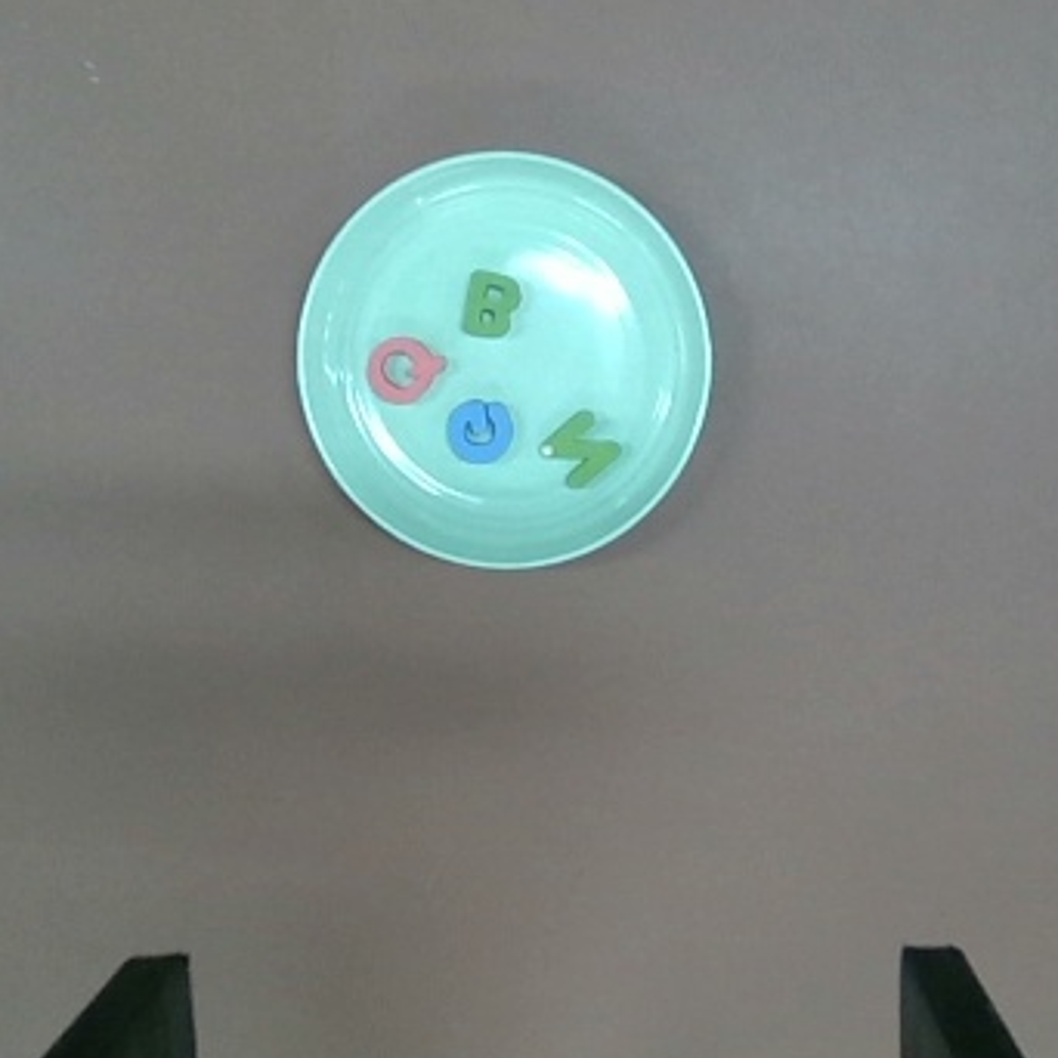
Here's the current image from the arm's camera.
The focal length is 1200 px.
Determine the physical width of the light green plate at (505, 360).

197 millimeters

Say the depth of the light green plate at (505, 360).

593 millimeters

